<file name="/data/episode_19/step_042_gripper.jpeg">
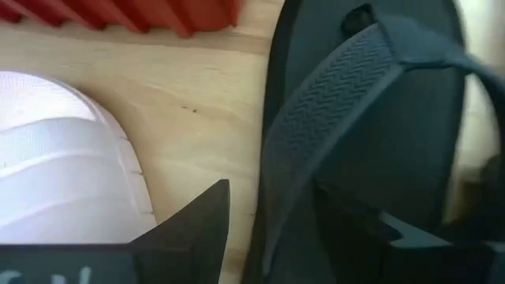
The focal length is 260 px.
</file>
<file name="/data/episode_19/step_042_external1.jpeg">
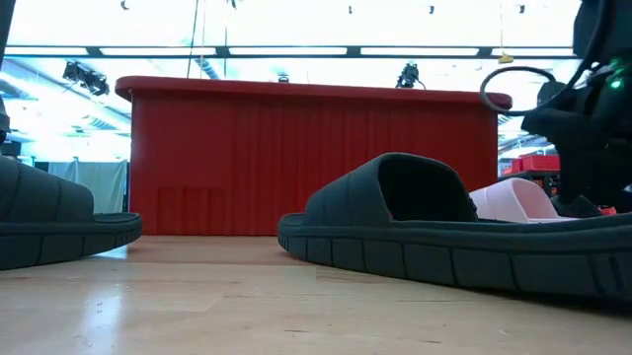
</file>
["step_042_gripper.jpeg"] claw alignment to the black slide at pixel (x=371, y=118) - Right by 0.059 m and up by 0.018 m
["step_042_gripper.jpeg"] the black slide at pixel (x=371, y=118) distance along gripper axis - 0.047 m
